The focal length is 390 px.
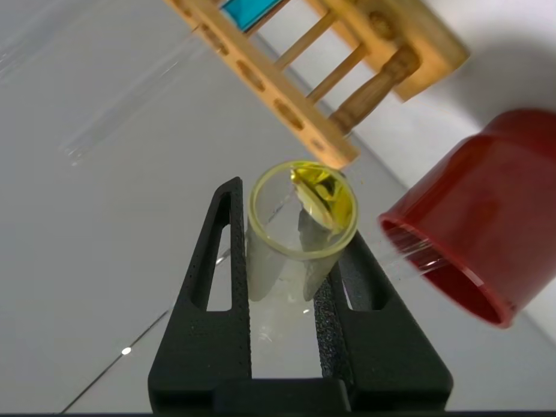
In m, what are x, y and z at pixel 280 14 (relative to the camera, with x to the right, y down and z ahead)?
(0.002, -0.172, 0.342)

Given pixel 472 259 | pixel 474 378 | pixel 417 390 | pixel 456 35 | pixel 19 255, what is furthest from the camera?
pixel 474 378

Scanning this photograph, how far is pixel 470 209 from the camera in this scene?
190 mm

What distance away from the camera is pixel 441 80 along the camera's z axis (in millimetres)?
249

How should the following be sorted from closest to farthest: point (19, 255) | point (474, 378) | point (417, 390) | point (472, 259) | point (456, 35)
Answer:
point (417, 390), point (472, 259), point (456, 35), point (19, 255), point (474, 378)

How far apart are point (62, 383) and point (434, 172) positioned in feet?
1.389

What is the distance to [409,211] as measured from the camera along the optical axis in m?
0.207

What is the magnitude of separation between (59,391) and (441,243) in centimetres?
42.2

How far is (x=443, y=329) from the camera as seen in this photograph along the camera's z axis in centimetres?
45.4

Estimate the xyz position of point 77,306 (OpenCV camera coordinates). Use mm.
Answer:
(-218, 107, 401)

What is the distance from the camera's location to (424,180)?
221mm

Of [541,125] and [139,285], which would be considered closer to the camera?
[541,125]

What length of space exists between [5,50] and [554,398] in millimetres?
725

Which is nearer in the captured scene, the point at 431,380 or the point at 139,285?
the point at 431,380

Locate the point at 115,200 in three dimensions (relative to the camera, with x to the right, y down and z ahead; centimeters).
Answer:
(-17.6, -0.9, 40.4)

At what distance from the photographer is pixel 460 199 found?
19.4 cm

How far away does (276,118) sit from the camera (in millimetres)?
425

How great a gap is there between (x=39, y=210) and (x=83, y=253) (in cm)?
6.6

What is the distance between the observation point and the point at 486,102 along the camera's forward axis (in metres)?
0.235

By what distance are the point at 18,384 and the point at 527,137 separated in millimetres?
502

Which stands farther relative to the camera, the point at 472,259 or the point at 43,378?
the point at 43,378

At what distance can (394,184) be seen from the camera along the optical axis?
1.452ft

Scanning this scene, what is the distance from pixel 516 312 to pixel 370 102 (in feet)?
0.417
